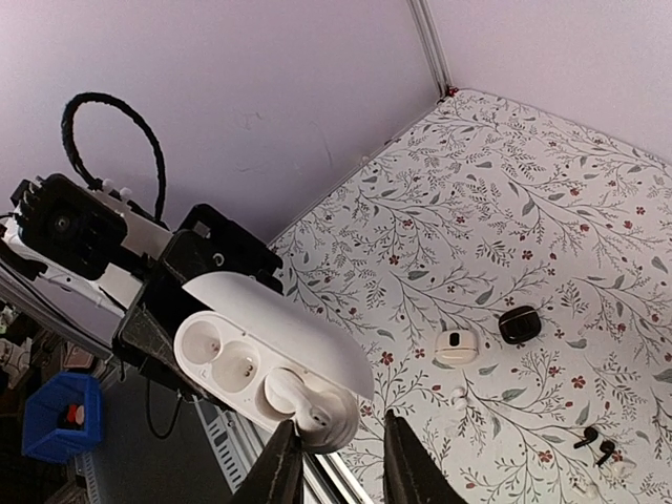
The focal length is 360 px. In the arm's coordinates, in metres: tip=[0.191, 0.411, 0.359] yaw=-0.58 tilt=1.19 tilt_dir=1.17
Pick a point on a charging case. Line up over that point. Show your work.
Charging case: at (255, 331)
Where the gripper would land: (341, 433)
Error right in the picture ≈ -0.013 m
Error up in the picture ≈ 0.023 m
Picture right, in the arm's axes = (cos(yaw), sin(yaw)) = (cos(-0.58), sin(-0.58)) = (0.836, -0.548)
Picture up, in the arm's axes = (-sin(yaw), cos(yaw)) = (0.548, 0.836)
Move = error right * picture right + error up * picture up = -0.013 * (0.836, -0.548) + 0.023 * (0.548, 0.836) = (0.002, 0.026) m
Target = tip + move = (0.191, 0.411) + (0.002, 0.026) = (0.193, 0.437) m
Distance to move = sqrt(0.002^2 + 0.026^2) = 0.026 m
Lined up to begin with (within 0.02 m)? 0.026 >= 0.02, so no
